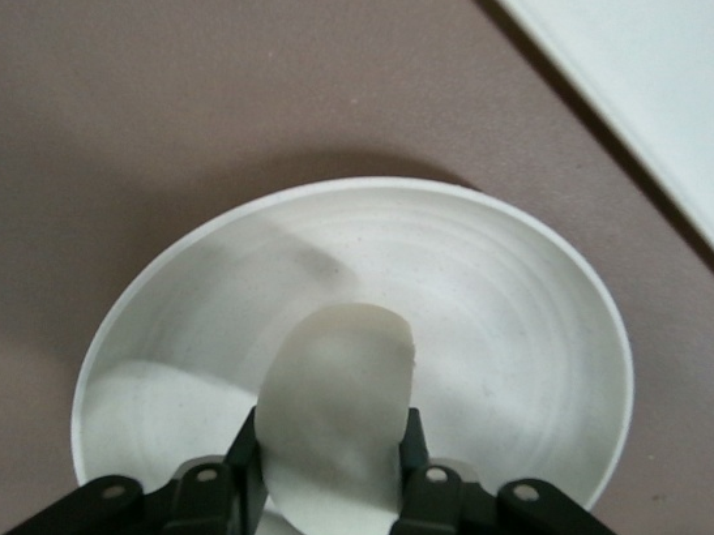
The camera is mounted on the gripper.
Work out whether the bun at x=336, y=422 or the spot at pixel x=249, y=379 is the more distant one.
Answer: The spot at pixel x=249, y=379.
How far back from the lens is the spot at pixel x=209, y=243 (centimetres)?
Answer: 16 cm.
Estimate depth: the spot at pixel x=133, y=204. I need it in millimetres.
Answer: 165 mm.
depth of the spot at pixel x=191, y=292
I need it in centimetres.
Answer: 16 cm.
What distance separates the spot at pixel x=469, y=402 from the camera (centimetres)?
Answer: 18 cm.
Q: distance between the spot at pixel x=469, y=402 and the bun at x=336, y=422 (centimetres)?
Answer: 8 cm.
